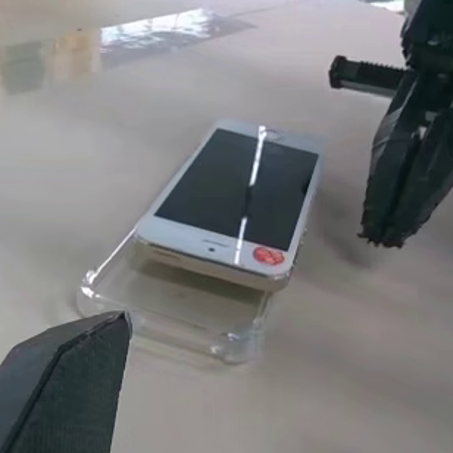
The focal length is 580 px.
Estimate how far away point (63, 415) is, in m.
0.07
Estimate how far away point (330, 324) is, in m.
0.21
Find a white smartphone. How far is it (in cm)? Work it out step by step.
Location: (225, 219)
Endpoints: (171, 180), (307, 220)
Apparent size = √((307 - 171)² + (220 - 180)²) = 142 px
Physical size ≈ 5.9 cm
Depth = focal length × physical size / apparent size = 580 × 5.9 / 142 = 24.1 cm
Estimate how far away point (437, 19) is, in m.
0.21
